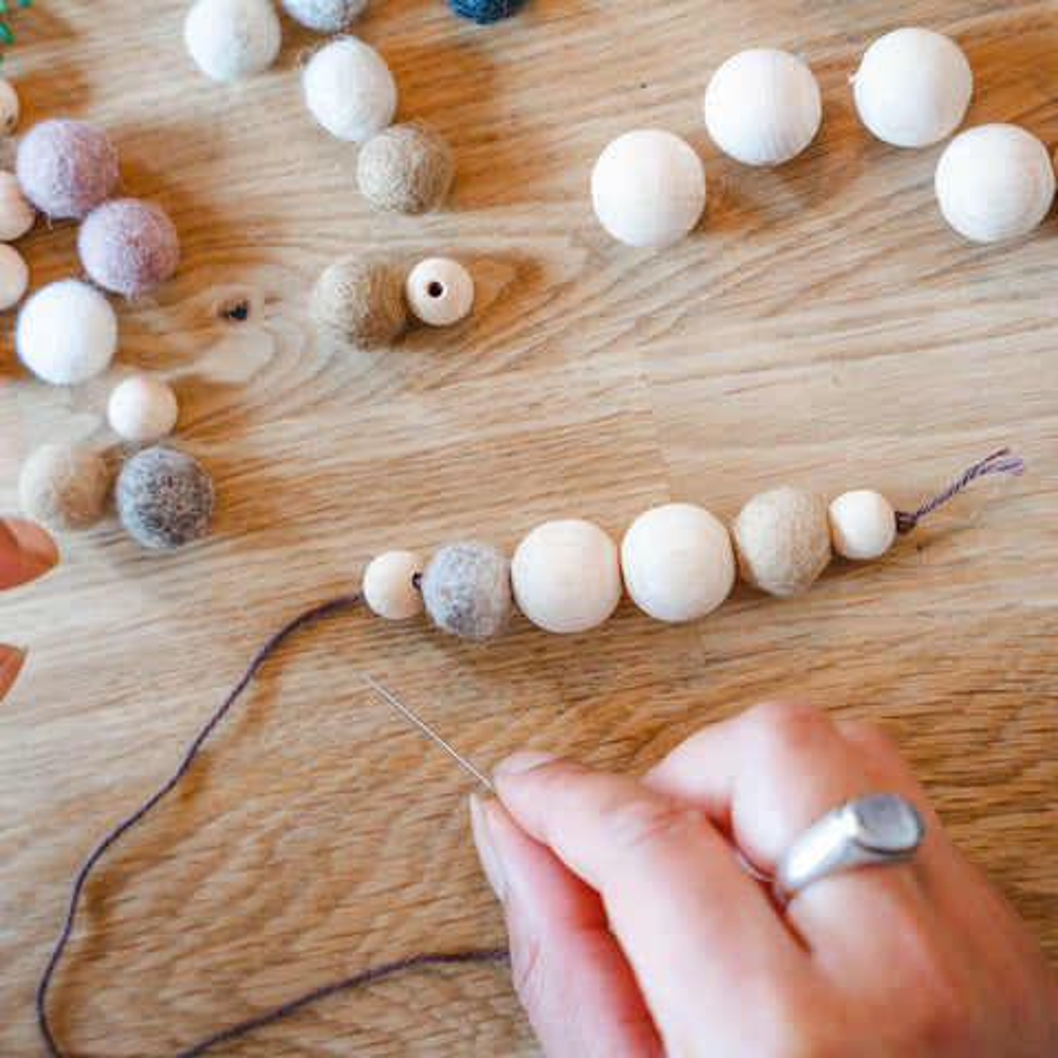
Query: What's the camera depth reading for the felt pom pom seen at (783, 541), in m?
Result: 0.304 m or so.
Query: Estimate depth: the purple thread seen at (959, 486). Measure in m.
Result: Approximately 0.315 m.
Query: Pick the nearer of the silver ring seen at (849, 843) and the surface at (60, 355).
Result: The silver ring seen at (849, 843), it seems.
